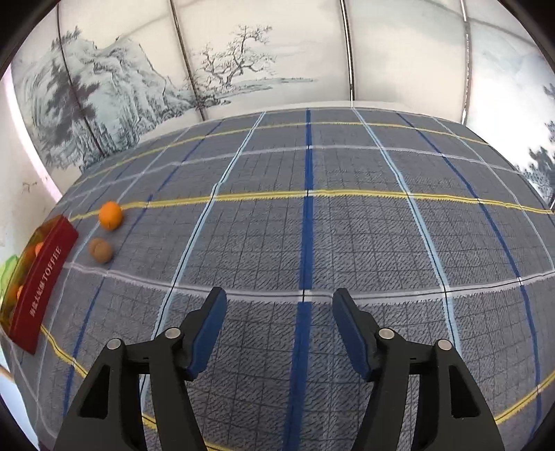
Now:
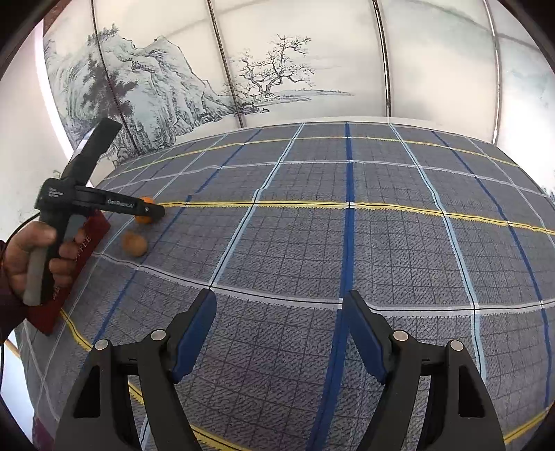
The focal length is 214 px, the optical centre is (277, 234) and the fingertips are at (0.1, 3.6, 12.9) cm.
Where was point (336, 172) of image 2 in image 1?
[295, 160]
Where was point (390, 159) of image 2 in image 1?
[352, 143]
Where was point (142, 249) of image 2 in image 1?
[108, 255]
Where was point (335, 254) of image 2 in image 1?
[294, 244]
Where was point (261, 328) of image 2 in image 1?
[223, 326]
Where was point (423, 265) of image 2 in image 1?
[388, 248]
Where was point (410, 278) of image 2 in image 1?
[374, 262]
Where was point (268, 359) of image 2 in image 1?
[232, 357]
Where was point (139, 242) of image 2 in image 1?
[105, 248]
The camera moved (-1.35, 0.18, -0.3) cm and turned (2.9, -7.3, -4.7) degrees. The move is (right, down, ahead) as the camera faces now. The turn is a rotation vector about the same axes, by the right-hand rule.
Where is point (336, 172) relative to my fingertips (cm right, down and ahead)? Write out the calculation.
In image 1: (295, 160)
Lens distortion: small
Without the rotation = (295, 160) rotated by (-2.9, 7.3, 4.7) degrees = (328, 173)
Shift in x = 328 - 336 = -8 px, too small to triangulate
Estimated depth ~ 26.0 cm
Right of the camera ~ 7.5 cm
Down from the camera ~ -8.0 cm
From the fingertips = (right, down, depth) - fingertips = (7.5, -8.0, 26.0) - (0.1, 3.6, 12.9) = (7.4, -11.6, 13.1) cm
Between the fingers? no
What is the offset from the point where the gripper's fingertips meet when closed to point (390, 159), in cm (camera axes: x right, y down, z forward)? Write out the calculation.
In image 1: (352, 143)
Lens distortion: too large to triangulate
Estimated depth ~ 26.7 cm
Right of the camera ~ 16.5 cm
Down from the camera ~ -11.0 cm
From the fingertips = (right, down, depth) - fingertips = (16.5, -11.0, 26.7) - (0.1, 3.6, 12.9) = (16.4, -14.6, 13.8) cm
Between the fingers? no
